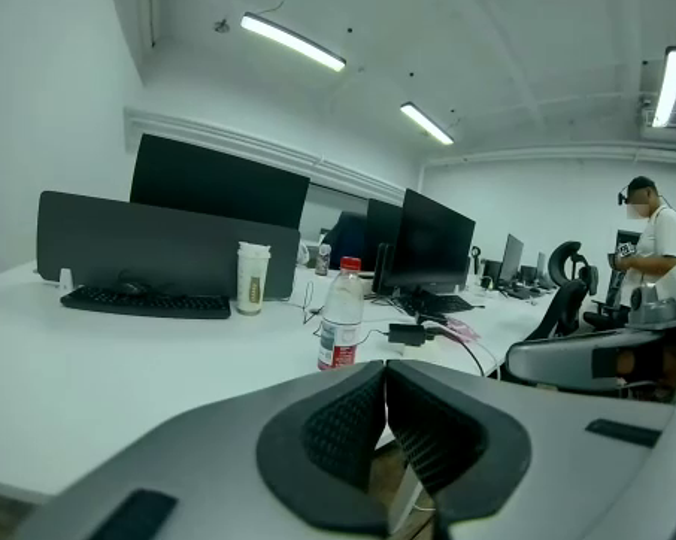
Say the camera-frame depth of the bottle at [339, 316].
Estimated at 349 mm.
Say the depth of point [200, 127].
Estimated at 2329 mm.
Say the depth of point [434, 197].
Estimated at 4126 mm.
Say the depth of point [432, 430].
Estimated at 67 mm.
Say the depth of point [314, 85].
Estimated at 2905 mm.
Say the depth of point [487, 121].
Estimated at 2805 mm.
